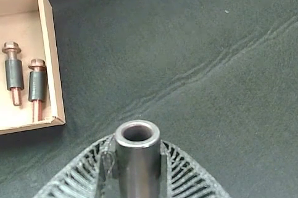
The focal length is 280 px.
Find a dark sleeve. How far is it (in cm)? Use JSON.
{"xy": [138, 170], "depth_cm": 11.8}
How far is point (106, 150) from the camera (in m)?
0.119
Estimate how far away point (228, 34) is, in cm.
35.5
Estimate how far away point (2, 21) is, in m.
0.346
